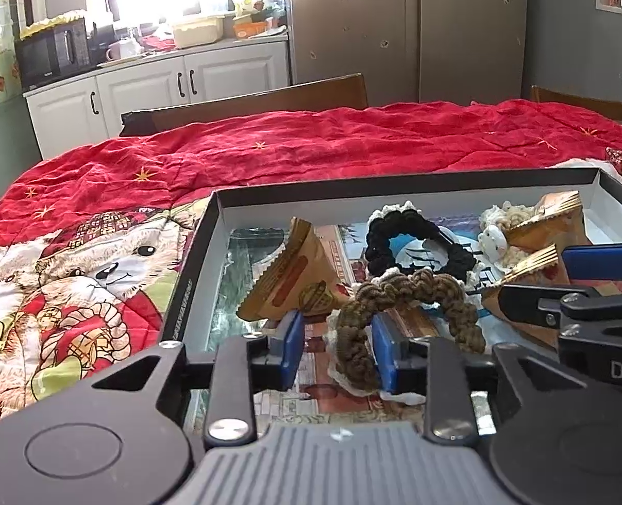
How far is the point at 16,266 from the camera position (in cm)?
27.0

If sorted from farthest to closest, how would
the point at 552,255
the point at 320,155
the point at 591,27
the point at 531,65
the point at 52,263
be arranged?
the point at 531,65 > the point at 591,27 > the point at 320,155 > the point at 52,263 > the point at 552,255

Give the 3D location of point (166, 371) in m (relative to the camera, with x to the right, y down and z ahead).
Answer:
(-0.034, 0.028, 0.083)

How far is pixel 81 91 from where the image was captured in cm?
145.4

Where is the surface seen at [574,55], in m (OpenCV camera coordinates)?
(0.928, -0.692, 0.989)

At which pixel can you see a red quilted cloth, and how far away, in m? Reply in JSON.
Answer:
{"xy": [295, 147], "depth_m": 0.397}

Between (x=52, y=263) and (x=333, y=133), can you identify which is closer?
(x=52, y=263)

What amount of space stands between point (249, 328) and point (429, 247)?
4.52 inches

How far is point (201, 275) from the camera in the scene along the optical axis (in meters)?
0.215

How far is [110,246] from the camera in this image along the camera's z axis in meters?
0.284

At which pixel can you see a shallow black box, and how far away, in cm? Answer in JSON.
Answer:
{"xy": [399, 188], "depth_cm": 26.4}

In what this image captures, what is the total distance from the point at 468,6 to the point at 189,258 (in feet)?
4.585

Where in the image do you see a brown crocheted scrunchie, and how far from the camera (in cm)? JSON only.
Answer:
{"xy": [399, 296], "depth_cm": 17.8}

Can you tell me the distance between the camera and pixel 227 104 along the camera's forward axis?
2.172 ft

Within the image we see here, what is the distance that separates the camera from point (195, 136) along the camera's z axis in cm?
46.5

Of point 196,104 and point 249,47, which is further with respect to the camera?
point 249,47

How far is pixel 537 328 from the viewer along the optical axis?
16.7cm

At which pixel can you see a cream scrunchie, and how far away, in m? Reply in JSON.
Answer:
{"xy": [497, 229], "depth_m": 0.220}

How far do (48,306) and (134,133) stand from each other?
0.482 metres

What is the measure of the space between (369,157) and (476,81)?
3.864ft

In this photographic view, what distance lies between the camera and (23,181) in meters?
0.416
